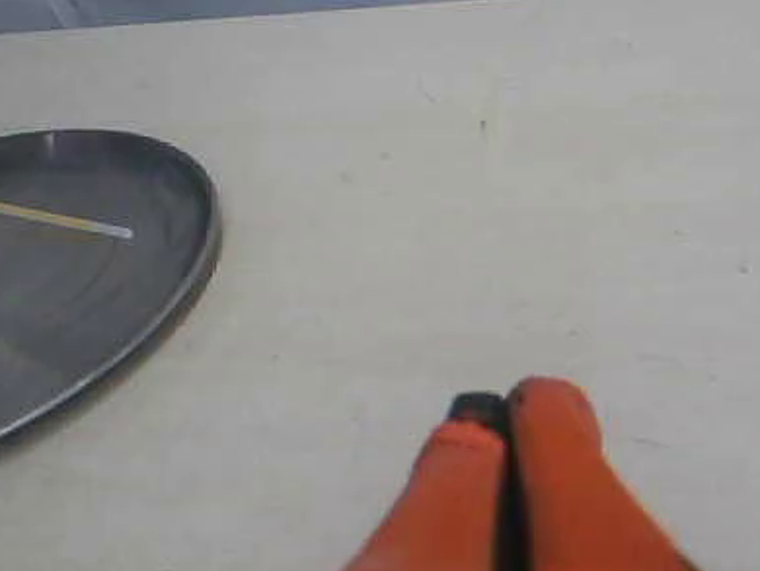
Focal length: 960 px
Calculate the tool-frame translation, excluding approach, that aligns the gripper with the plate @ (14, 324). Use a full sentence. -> It's 0.216 metres to the left and 0.128 metres down in the gripper's frame.
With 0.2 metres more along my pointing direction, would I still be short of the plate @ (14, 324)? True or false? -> true
